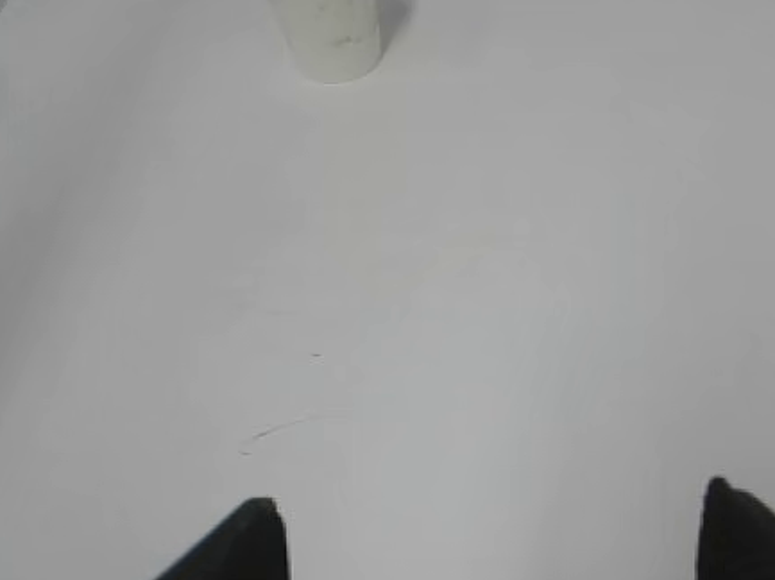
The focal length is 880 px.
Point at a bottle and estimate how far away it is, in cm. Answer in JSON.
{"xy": [323, 0], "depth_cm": 48.3}
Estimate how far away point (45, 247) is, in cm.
46.3
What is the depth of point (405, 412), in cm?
39.2
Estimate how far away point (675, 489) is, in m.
0.363
